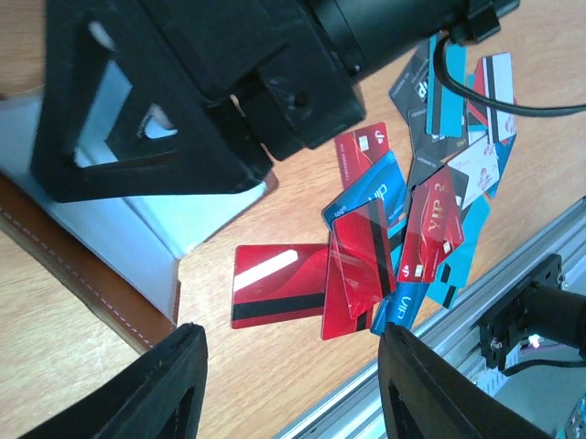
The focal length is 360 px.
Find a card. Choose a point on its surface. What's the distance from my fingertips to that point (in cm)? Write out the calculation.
Where the fingertips would meet: pixel (292, 343), depth ≈ 9.5 cm
Card: pixel (279, 279), depth ≈ 24.1 cm
Forward = object depth - fingertip depth = 24.1 - 9.5 = 14.6 cm
Right of the fingertips ≈ -0.8 cm
Down from the fingertips ≈ 0.8 cm
Total distance = sqrt(forward^2 + right^2 + down^2) = sqrt(14.6^2 + (-0.8)^2 + 0.8^2) = 14.6 cm
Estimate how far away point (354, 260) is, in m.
0.28
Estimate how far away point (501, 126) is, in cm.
37.7
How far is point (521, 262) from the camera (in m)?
0.45
